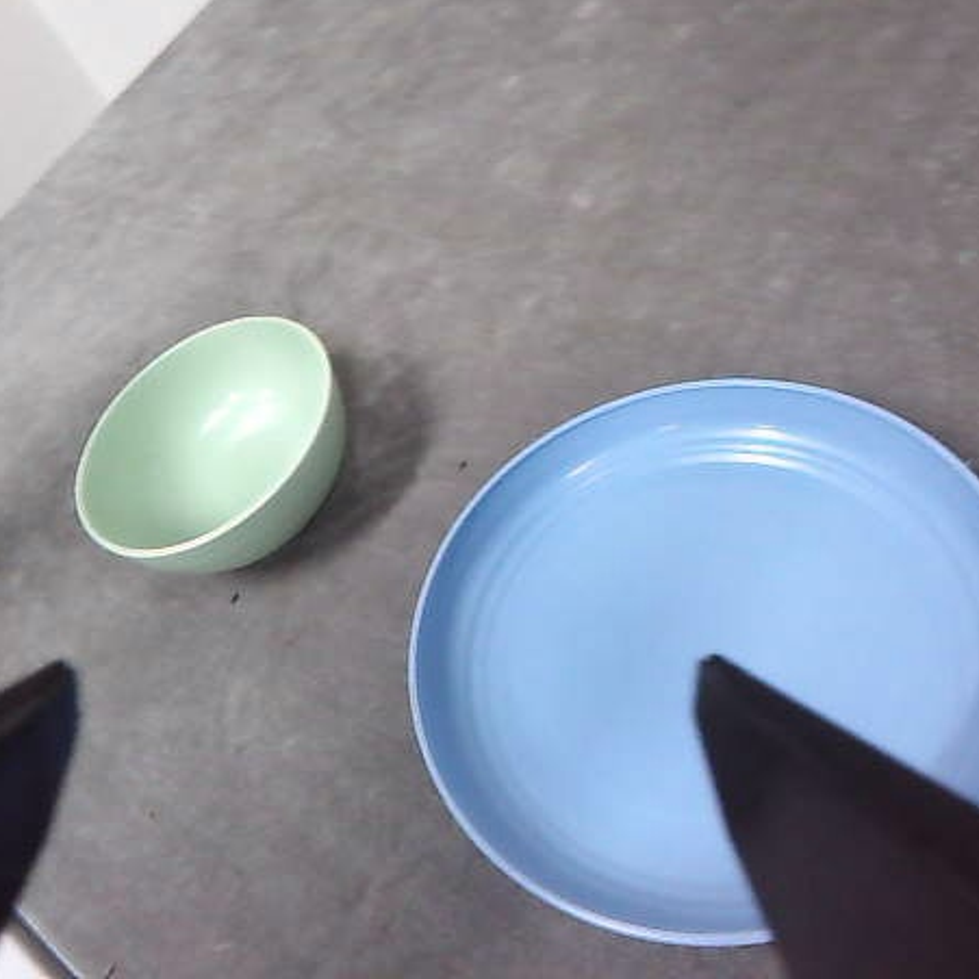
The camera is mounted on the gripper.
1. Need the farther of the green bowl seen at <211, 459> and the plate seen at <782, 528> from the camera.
the green bowl
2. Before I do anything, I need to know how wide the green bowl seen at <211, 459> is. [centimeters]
roughly 13.4 cm
